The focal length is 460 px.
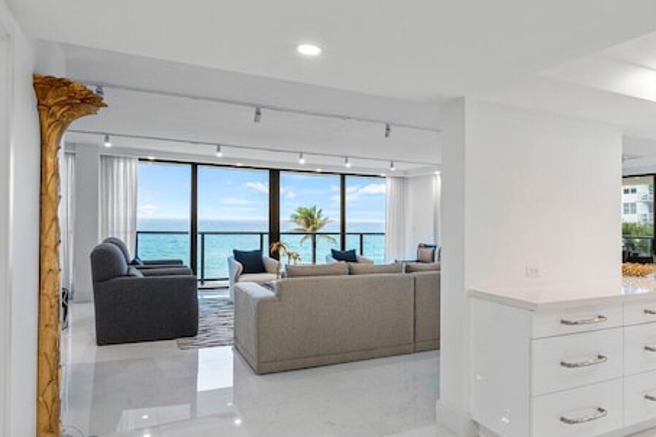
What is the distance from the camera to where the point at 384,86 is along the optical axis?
2.84 metres

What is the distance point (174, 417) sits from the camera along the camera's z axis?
124 inches

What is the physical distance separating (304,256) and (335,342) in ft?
18.5

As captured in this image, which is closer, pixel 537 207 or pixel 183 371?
pixel 537 207

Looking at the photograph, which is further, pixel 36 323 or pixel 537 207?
pixel 537 207

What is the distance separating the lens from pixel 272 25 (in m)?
2.06

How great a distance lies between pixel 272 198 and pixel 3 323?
289 inches

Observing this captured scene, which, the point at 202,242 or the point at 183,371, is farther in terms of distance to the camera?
the point at 202,242

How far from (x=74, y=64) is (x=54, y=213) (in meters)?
1.56

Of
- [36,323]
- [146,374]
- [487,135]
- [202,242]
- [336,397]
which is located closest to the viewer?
[36,323]

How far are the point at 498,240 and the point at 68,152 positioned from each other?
269 inches

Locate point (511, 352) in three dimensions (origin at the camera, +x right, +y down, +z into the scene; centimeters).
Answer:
(102, 74, 246)

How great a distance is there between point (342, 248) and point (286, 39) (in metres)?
8.13

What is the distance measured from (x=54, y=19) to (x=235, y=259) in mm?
5816

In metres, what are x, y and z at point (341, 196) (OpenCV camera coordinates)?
(0.32, -0.49, 10.12)

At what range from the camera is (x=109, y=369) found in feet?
13.7

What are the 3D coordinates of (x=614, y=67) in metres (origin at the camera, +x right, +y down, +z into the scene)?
(1.84, -0.97, 2.82)

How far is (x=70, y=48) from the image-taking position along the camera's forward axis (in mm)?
3207

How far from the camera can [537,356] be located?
2.32 meters

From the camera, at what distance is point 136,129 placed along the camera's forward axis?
605 centimetres

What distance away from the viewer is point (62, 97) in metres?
2.48

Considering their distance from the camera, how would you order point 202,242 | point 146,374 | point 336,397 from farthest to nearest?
point 202,242 → point 146,374 → point 336,397

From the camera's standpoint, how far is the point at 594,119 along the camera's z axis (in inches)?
128
